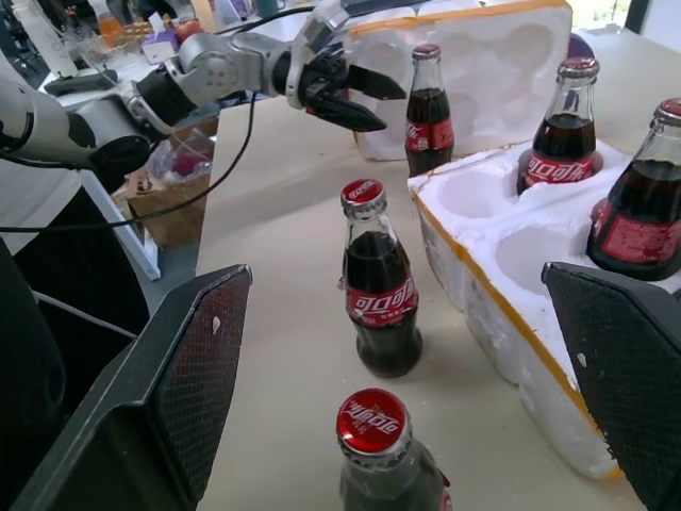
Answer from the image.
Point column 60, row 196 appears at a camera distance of 64.1 cm.
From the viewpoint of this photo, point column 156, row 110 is 44.8 cm away.
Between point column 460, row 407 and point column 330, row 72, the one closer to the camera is point column 460, row 407.
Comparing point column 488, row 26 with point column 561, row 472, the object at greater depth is point column 488, row 26.
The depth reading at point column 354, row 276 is 29.0 cm.
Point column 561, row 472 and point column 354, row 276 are 18.9 cm apart.
